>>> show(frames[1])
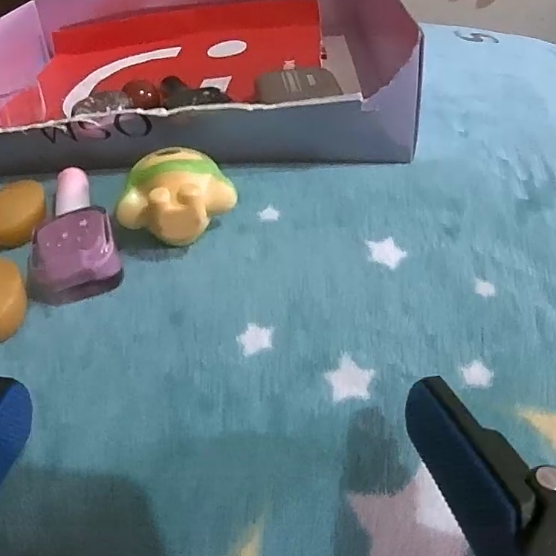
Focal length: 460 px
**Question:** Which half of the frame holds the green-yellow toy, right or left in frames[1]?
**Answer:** left

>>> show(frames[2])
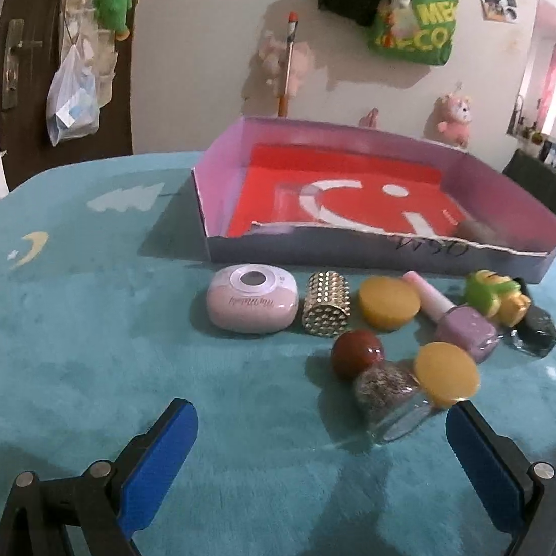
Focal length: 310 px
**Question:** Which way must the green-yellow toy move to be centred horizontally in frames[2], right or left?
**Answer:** left

